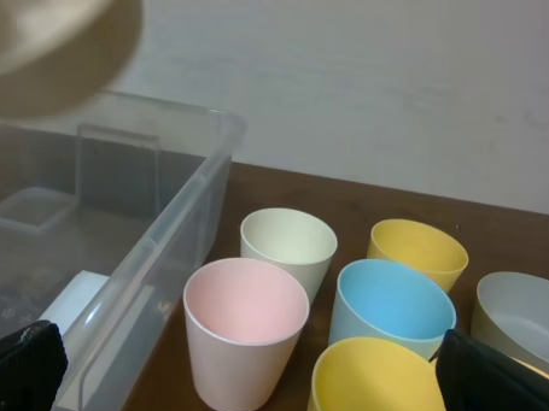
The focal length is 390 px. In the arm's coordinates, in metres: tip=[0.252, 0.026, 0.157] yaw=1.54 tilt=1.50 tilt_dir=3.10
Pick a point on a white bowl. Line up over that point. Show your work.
White bowl: at (536, 320)
Where the gripper would land: below the picture
Error right in the picture ≈ 0.287 m
Error up in the picture ≈ 0.209 m
Picture right, in the arm's axes = (cos(yaw), sin(yaw)) = (cos(1.54), sin(1.54)) = (0.031, 1.000)
Picture up, in the arm's axes = (-sin(yaw), cos(yaw)) = (-1.000, 0.031)
Move = error right * picture right + error up * picture up = 0.287 * (0.031, 1.000) + 0.209 * (-1.000, 0.031) = (-0.200, 0.293) m
Target = tip + move = (0.252, 0.026) + (-0.200, 0.293) = (0.052, 0.319) m
Length of the move = sqrt((-0.200)^2 + 0.293^2) = 0.355 m
Lined up already (within 0.02 m)? 0.355 >= 0.02, so no
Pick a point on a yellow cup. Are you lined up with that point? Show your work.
Yellow cup: at (408, 242)
Where the gripper would land: below the picture
Error right in the picture ≈ 0.154 m
Error up in the picture ≈ 0.231 m
Picture right, in the arm's axes = (cos(yaw), sin(yaw)) = (cos(1.54), sin(1.54)) = (0.031, 1.000)
Picture up, in the arm's axes = (-sin(yaw), cos(yaw)) = (-1.000, 0.031)
Move = error right * picture right + error up * picture up = 0.154 * (0.031, 1.000) + 0.231 * (-1.000, 0.031) = (-0.226, 0.161) m
Target = tip + move = (0.252, 0.026) + (-0.226, 0.161) = (0.026, 0.187) m
Length of the move = sqrt((-0.226)^2 + 0.161^2) = 0.277 m
Lined up (within 0.02 m)? 0.277 >= 0.02, so no
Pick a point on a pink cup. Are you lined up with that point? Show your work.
Pink cup: at (246, 306)
Where the gripper would land: below the picture
Error right in the picture ≈ 0.008 m
Error up in the picture ≈ 0.150 m
Picture right, in the arm's axes = (cos(yaw), sin(yaw)) = (cos(1.54), sin(1.54)) = (0.031, 1.000)
Picture up, in the arm's axes = (-sin(yaw), cos(yaw)) = (-1.000, 0.031)
Move = error right * picture right + error up * picture up = 0.008 * (0.031, 1.000) + 0.150 * (-1.000, 0.031) = (-0.150, 0.013) m
Target = tip + move = (0.252, 0.026) + (-0.150, 0.013) = (0.102, 0.039) m
Length of the move = sqrt((-0.150)^2 + 0.013^2) = 0.151 m
Lined up (within 0.02 m)? 0.151 >= 0.02, so no
